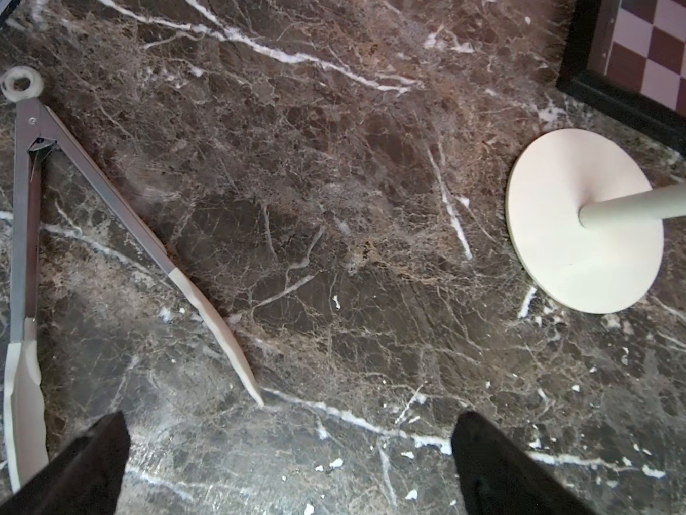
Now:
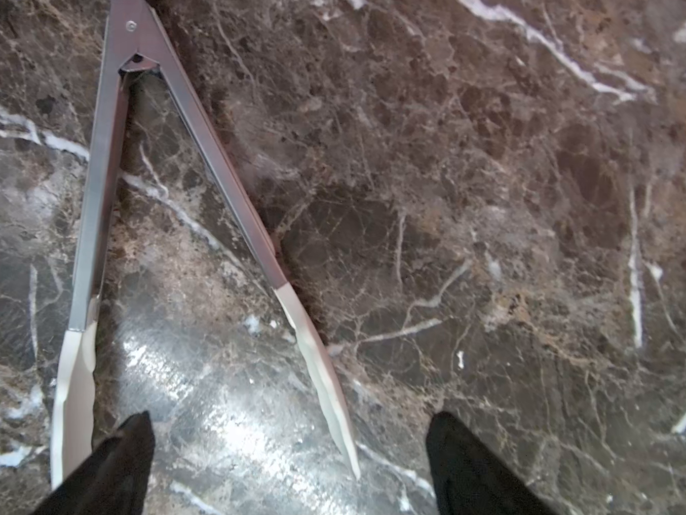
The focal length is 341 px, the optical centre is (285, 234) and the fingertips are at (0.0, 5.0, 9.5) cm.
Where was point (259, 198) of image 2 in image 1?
[153, 219]
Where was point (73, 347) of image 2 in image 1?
[15, 354]
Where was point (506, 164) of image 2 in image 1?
[332, 152]
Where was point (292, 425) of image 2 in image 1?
[213, 388]
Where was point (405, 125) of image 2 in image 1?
[251, 143]
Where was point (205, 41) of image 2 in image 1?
[93, 120]
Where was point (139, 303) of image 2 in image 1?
[71, 320]
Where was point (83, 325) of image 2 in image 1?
[21, 337]
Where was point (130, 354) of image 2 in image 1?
[69, 362]
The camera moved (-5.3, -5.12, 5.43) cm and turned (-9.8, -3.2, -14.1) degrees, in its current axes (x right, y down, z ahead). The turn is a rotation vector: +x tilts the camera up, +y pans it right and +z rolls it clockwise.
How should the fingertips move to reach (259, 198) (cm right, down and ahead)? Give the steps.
Match in image 1: (153, 219)
Lens distortion: small
Without the rotation = (153, 219) rotated by (9.8, 3.2, 14.1) degrees = (186, 131)
Shift in x = 186 - 259 = -73 px
Pixels from centre = 186 - 285 = -99 px
Depth = (focal length * move right - pixels from centre * move ahead) / shift = (341 * (-5.3) - (-99) * 5.43) / (-73) = (-1807.3 - (-537.57)) / (-73) = -1269.73 / (-73) = 17.4 cm
Right of the camera = (x - centre x) * depth / focal length = (259 - 285) * 17.4 / 341 = -1.3 cm
Down from the camera = (y - centre y) * depth / focal length = (198 - 234) * 17.4 / 341 = -1.8 cm
From the fingertips = (right, down, depth) - fingertips = (-1.3, -1.8, 17.4) - (0.0, 5.0, 9.5) = (-1.3, -6.8, 7.9) cm
Would closing now pinch that exact spot? no
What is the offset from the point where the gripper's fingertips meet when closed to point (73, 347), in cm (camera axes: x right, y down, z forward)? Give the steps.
Match in image 1: (15, 354)
Lens distortion: small
Without the rotation = (15, 354) rotated by (9.8, 3.2, 14.1) degrees = (39, 227)
Shift in y = 227 - 347 = -120 px
Pixels from centre = 227 - 234 = -7 px
Depth = (focal length * move down - pixels from centre * move ahead) / shift = (341 * (-5.12) - (-7) * 5.43) / (-120) = (-1745.92 - (-38.01)) / (-120) = -1707.91 / (-120) = 14.2 cm
Right of the camera ~ -8.8 cm
Down from the camera ~ 4.4 cm
From the fingertips = (right, down, depth) - fingertips = (-8.8, 4.4, 14.2) - (0.0, 5.0, 9.5) = (-8.8, -0.6, 4.7) cm
Would closing now pinch that exact spot? no
